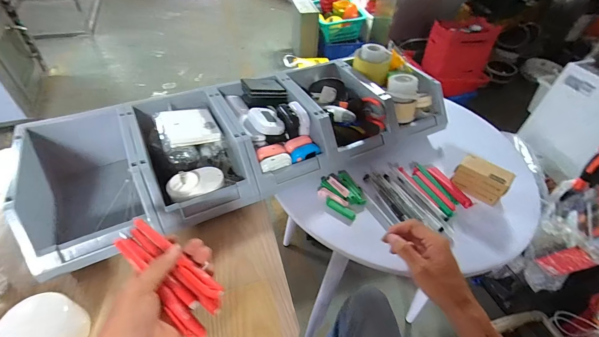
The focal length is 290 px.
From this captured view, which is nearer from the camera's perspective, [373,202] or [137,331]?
[137,331]

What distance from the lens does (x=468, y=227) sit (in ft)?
1.70

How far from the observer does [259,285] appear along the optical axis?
42.4cm

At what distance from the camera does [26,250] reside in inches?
14.52

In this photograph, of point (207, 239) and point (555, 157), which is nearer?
point (207, 239)

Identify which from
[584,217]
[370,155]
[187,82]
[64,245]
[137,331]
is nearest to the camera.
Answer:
[137,331]

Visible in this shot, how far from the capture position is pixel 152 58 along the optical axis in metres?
2.34

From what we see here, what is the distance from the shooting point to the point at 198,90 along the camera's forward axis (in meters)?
0.58

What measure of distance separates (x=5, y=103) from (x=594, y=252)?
2521 mm

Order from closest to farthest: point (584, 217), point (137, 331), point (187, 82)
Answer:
point (137, 331) → point (584, 217) → point (187, 82)

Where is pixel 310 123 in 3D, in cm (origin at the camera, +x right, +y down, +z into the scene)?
(2.2, -8.5, 55.5)

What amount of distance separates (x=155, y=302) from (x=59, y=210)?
1.146 ft

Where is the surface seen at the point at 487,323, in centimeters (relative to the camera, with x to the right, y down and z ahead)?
(22.7, 18.6, 35.0)

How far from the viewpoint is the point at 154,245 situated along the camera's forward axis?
32.9 cm

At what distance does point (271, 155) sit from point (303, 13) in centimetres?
195.6

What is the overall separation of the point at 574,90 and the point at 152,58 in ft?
8.55

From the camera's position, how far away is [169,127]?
502 mm

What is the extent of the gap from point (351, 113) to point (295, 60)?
1651 millimetres

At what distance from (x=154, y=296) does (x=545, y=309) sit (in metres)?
1.29

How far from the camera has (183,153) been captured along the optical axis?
48.4cm

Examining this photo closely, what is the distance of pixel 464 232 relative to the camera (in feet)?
1.68

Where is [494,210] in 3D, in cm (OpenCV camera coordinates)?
(36.3, 7.9, 54.2)

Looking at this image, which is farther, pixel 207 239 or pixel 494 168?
pixel 494 168
